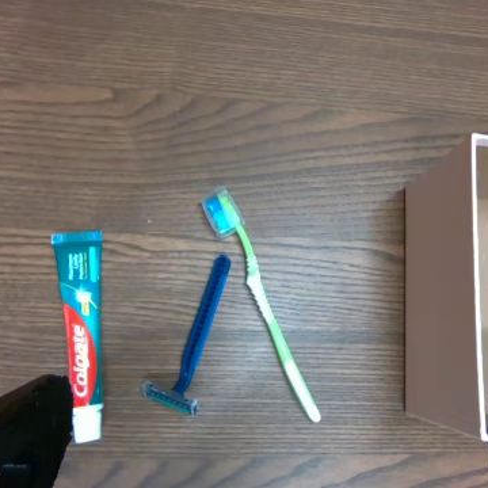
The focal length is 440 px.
(1) Within 3 cm, is the end effector aimed at the green toothbrush?
Solution: No.
(2) How far forward is the blue razor, measured from the fingertips along where the gripper points, in cm?
Solution: Still 15.9 cm.
(3) Estimate how far from the lens the toothpaste tube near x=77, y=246 is. (Unit: cm)
Solution: Around 32.0 cm.
(4) The green toothbrush: still ahead of the fingertips after they advance 32 cm in the direction they face?
Solution: No.
